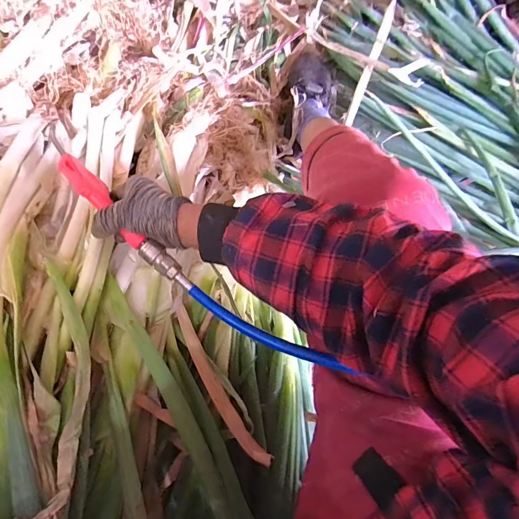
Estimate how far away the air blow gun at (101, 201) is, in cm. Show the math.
Edge pixels: (49, 140), (193, 287)
Actual size ≈ 24.0 cm
Size in pixels = √((193 - 49)² + (287 - 140)²) = 206 px
Focal length ≈ 370 px
Depth = focal length · actual size / size in pixels = 370 · 24.0 / 206 = 43.1 cm
